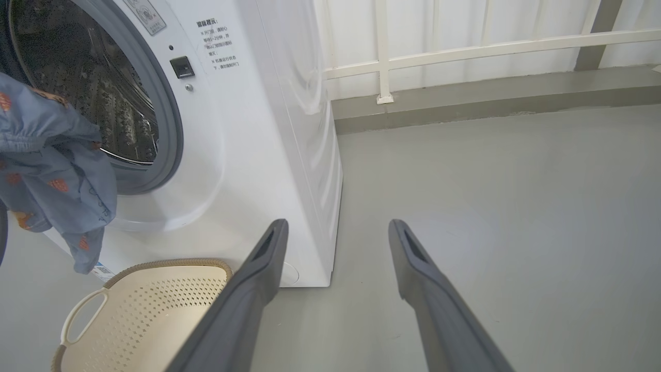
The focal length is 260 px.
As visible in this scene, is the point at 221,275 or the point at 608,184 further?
the point at 608,184

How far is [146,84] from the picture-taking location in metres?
0.295

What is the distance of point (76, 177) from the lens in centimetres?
31.3

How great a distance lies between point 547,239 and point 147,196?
30.70 inches

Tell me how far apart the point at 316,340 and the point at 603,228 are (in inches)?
25.06

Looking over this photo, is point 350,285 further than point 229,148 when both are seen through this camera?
Yes

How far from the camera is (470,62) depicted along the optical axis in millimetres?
998

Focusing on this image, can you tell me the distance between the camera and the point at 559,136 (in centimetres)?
77.6

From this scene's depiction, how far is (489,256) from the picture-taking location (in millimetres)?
515

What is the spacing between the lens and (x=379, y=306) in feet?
1.577

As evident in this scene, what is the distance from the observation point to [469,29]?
0.889 m

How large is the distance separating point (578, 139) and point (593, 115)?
0.189 metres

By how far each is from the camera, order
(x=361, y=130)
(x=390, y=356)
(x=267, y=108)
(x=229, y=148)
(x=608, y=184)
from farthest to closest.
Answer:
(x=361, y=130), (x=608, y=184), (x=390, y=356), (x=229, y=148), (x=267, y=108)

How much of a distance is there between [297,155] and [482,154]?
67.4 centimetres

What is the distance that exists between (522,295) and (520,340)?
0.272ft

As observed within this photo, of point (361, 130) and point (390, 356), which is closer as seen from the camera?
point (390, 356)

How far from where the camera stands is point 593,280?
1.420 feet

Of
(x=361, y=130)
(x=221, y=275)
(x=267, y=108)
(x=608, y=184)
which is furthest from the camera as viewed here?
(x=361, y=130)

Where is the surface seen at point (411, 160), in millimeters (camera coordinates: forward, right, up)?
(827, 267, 77)

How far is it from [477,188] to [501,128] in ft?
1.157

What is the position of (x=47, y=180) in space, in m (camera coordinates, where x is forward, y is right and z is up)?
(0.293, -0.348, 0.005)

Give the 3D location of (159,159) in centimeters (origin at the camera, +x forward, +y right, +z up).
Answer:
(36.7, -25.1, 3.6)

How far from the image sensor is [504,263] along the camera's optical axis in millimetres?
495
